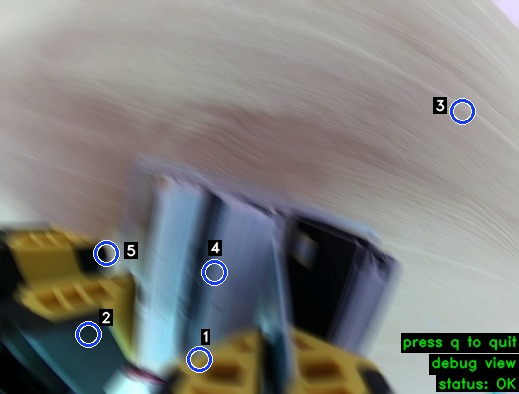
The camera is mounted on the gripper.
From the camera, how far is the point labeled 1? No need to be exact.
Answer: 7 cm
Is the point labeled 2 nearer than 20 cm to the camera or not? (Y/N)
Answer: Y
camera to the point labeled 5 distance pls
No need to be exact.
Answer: 13 cm
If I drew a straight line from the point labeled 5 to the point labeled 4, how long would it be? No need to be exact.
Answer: 9 cm
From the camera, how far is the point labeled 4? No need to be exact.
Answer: 9 cm
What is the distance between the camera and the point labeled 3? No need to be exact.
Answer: 16 cm
